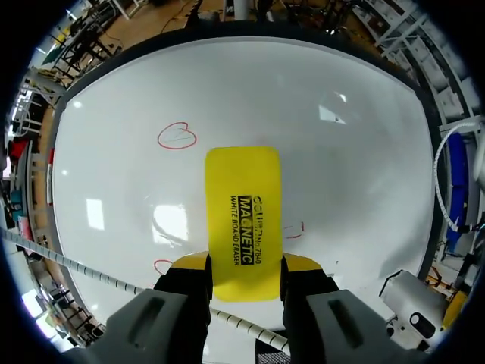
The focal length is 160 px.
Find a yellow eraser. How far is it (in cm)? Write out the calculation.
Location: (243, 174)
Opposite edges: (207, 225), (280, 222)
Span in the image = sqrt((280 - 207)**2 + (225 - 222)**2) = 73 px
Physical span ~ 4.2 cm
Depth = focal length * physical span / span in the image = 160 * 4.2 / 73 = 9.2 cm
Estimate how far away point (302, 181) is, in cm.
15.8
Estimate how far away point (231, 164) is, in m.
0.09
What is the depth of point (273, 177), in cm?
9.1
